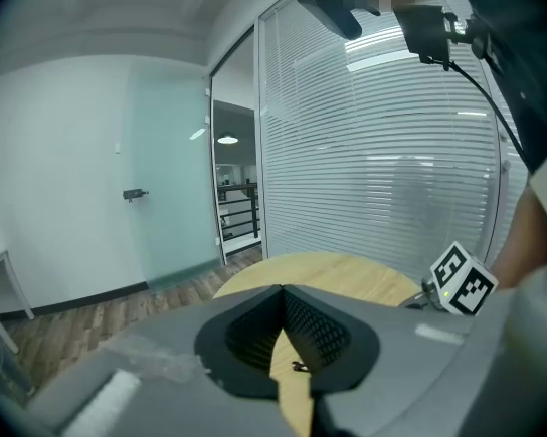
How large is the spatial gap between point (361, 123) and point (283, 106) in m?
0.436

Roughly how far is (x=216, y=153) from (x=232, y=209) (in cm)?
79.3

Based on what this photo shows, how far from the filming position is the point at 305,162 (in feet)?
2.305

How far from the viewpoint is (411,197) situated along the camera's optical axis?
41.9 cm

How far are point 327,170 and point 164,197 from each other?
140.2 cm

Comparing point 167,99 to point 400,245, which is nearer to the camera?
point 400,245

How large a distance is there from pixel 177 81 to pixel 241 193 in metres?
1.567

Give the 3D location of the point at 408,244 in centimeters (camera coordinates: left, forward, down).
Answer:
(-50.4, 45.7, 10.8)

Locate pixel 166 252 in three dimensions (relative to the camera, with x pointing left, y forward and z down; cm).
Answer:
(106.0, 133.0, 35.5)

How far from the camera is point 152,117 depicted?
100.0 centimetres

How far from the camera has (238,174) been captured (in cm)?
205.0

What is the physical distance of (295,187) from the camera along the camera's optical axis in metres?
0.778

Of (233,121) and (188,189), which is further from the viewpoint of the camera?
(233,121)

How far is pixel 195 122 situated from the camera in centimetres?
127.3

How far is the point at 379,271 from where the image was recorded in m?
0.462

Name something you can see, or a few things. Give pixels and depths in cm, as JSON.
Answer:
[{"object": "table", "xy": [343, 269], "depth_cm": 49.4}]

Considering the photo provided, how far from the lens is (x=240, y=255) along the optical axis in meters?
2.074
